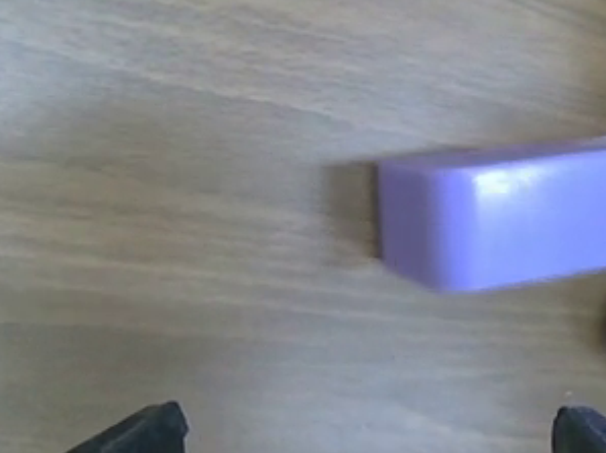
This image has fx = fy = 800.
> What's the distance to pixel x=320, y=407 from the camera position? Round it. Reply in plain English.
Approximately 9 inches.
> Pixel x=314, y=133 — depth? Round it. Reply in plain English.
9 inches, roughly.
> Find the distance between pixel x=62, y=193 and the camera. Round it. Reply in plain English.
I'd estimate 9 inches.
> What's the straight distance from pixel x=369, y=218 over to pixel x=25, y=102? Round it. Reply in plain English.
Close to 4 inches.
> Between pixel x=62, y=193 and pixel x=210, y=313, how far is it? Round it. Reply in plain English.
That's roughly 2 inches.
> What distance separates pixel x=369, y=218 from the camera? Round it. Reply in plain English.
It's about 9 inches away.
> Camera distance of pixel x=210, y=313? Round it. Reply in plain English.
It's about 9 inches away.
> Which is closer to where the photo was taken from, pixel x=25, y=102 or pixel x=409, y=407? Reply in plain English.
Pretty sure it's pixel x=25, y=102.
